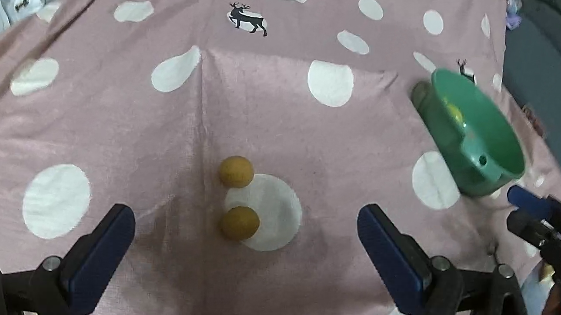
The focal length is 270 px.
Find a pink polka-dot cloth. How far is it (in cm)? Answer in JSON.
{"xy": [218, 28], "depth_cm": 37.1}
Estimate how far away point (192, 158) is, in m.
0.202
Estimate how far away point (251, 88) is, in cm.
29.6
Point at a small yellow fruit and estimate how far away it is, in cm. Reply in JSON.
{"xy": [239, 223], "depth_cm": 18.6}
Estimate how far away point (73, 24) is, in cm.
32.3
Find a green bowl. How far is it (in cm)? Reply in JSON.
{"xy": [471, 153], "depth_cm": 21.5}
